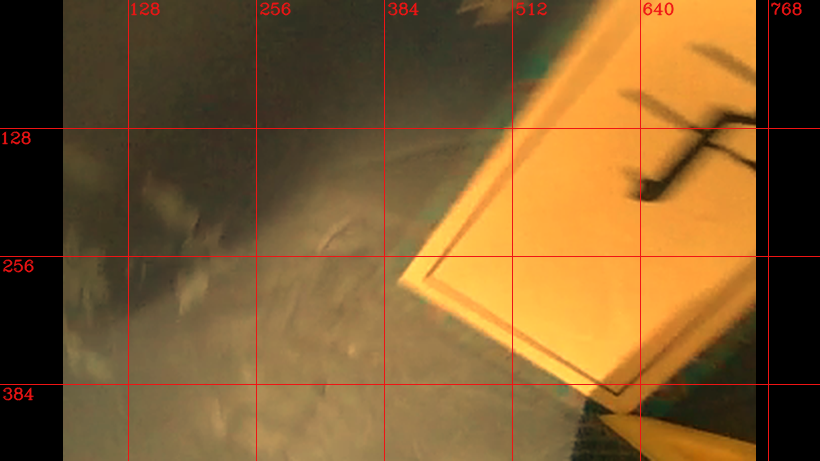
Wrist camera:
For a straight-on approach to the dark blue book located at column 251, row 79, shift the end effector 1 cm to the left and 4 cm up.
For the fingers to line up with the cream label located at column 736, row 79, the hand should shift 4 cm to the right.
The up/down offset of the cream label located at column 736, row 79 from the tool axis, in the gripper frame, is 5 cm up.
